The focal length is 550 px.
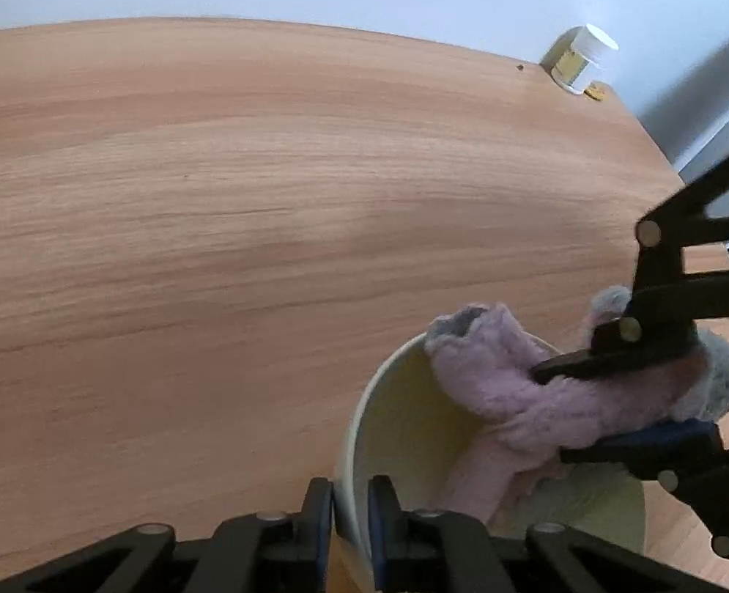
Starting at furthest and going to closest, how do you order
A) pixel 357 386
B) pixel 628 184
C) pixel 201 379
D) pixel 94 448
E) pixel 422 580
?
pixel 628 184
pixel 357 386
pixel 201 379
pixel 94 448
pixel 422 580

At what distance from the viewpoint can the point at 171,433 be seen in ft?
0.591

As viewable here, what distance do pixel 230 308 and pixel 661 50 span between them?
56.8 centimetres

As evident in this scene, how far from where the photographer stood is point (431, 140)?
34.0cm

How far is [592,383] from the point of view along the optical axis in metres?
0.159

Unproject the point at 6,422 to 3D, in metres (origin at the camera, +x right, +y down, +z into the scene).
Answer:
(-0.127, 0.042, 0.157)

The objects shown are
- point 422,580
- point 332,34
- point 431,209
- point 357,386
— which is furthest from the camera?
point 332,34

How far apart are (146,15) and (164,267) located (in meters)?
0.216

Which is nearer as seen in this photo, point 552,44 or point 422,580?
point 422,580

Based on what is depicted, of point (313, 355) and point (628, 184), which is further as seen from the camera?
point (628, 184)

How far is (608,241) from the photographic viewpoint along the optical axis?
14.21 inches

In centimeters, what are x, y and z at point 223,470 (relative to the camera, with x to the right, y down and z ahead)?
(-5.0, 6.1, 18.0)

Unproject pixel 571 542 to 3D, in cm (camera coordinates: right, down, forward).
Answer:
(3.6, 4.1, 8.1)

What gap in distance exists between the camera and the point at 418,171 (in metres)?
0.316

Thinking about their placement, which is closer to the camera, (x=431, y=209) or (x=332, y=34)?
(x=431, y=209)

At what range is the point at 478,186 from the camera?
0.332 meters

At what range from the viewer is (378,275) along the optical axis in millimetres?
258

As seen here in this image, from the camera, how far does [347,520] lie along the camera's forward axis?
0.123 metres

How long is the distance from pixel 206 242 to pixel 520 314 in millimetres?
165

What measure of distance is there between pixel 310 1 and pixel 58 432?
1.097 ft

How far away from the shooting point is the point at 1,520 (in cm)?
13.8

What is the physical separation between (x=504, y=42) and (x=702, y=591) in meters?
0.489

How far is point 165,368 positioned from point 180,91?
17.4cm
